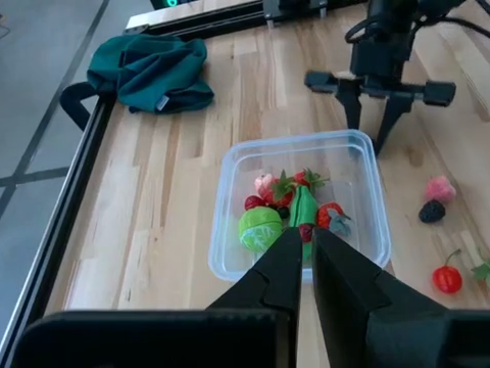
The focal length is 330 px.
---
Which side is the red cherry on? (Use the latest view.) Right
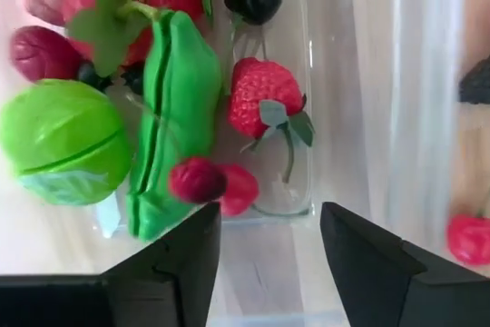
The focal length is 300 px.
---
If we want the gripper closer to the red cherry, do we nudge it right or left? Right
